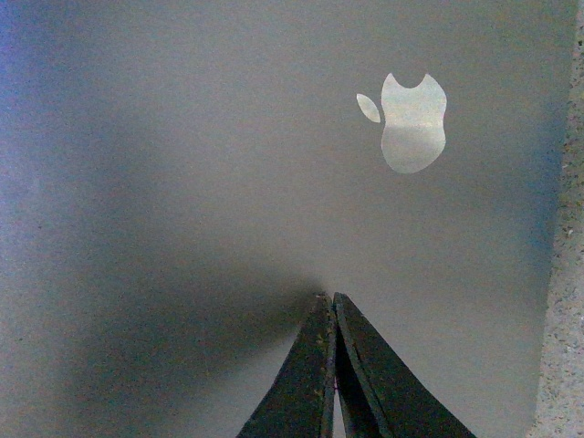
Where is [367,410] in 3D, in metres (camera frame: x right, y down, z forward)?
(0.014, 0.035, 0.068)

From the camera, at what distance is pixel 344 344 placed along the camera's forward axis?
0.081 m

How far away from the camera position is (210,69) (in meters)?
0.083

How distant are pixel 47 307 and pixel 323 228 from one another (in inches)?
2.64

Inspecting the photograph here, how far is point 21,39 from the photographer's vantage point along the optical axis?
0.066 m

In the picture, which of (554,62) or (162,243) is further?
(554,62)

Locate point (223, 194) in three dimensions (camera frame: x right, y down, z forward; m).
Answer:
(-0.017, -0.007, 0.088)

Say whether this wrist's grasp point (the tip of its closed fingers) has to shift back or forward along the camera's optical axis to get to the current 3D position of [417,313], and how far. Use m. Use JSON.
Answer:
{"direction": "forward", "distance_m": 0.028}

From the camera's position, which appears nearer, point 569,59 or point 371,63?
point 371,63

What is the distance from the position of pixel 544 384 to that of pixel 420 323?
0.128 m

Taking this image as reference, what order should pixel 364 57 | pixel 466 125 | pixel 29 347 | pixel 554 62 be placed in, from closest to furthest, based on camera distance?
1. pixel 29 347
2. pixel 364 57
3. pixel 466 125
4. pixel 554 62

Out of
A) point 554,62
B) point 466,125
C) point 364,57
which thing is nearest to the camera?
point 364,57

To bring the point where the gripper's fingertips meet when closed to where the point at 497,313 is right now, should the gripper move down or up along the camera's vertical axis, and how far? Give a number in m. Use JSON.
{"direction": "down", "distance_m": 0.019}

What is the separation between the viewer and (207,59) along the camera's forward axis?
8.2 cm

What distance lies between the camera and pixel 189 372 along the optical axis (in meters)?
0.088

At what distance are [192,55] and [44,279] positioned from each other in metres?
0.057

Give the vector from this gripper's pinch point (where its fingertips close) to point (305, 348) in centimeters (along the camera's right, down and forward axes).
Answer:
(-0.5, 0.3, -2.5)

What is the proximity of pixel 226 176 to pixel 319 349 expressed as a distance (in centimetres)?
4.5

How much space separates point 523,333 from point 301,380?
0.163 metres

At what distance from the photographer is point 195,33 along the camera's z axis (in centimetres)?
8.1

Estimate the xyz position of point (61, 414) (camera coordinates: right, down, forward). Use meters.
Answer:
(-0.048, 0.040, 0.075)

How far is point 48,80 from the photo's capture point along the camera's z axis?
69 millimetres

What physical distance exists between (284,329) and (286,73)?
0.068 meters

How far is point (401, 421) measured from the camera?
5.9 centimetres

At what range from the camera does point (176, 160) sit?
0.081 m

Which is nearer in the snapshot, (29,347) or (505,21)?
(29,347)

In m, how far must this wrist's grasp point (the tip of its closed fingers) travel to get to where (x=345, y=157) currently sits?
0.042
